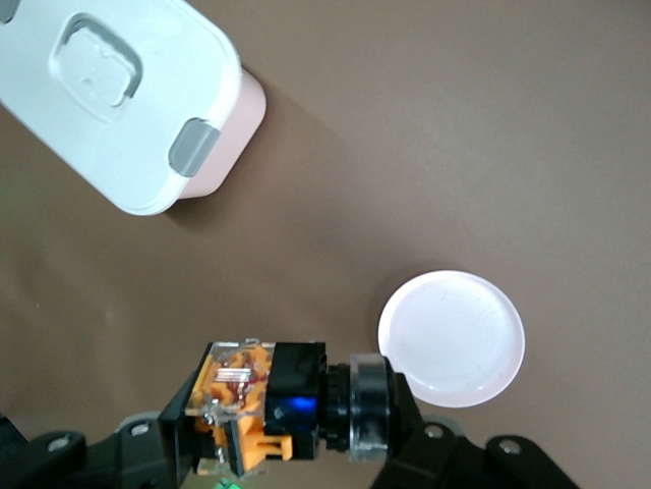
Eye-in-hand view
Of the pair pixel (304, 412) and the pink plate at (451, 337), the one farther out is the pink plate at (451, 337).
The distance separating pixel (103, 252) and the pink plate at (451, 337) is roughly 58.7 cm.
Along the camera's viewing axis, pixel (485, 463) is 10.3 cm out.
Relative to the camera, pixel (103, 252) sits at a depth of 67.9 cm.
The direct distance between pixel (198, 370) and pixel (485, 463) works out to 9.2 cm.
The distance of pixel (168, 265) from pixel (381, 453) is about 59.3 cm.
